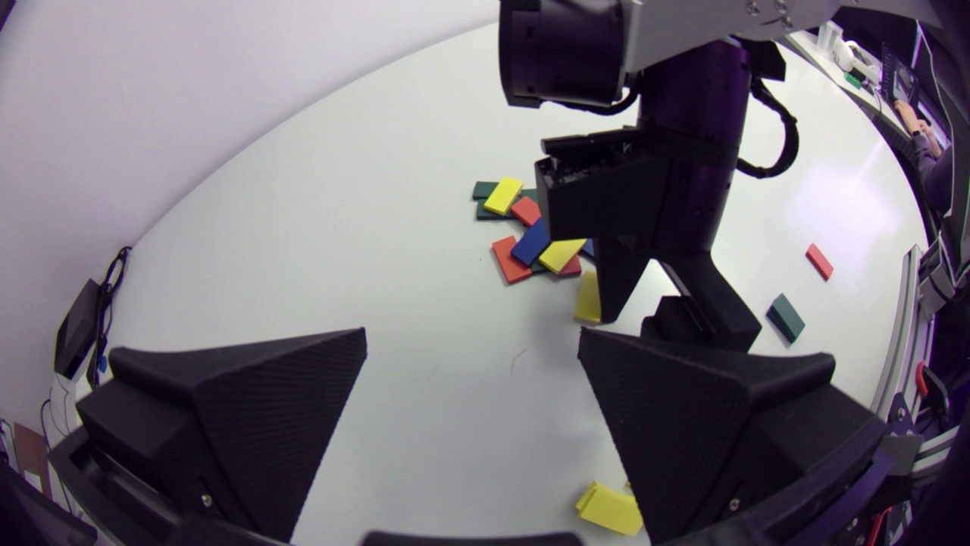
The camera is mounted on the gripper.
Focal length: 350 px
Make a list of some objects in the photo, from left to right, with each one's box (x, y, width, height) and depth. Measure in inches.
green block: [472, 181, 26, 19], 13.4 in
yellow block: [483, 177, 40, 38], 12.6 in
red block: [492, 236, 40, 48], 11.2 in
red block: [510, 196, 31, 31], 12.2 in
blue block: [512, 218, 39, 47], 11.3 in
yellow block: [538, 239, 48, 35], 11.0 in
yellow block: [574, 271, 27, 53], 10.1 in
yellow block: [577, 482, 66, 53], 6.1 in

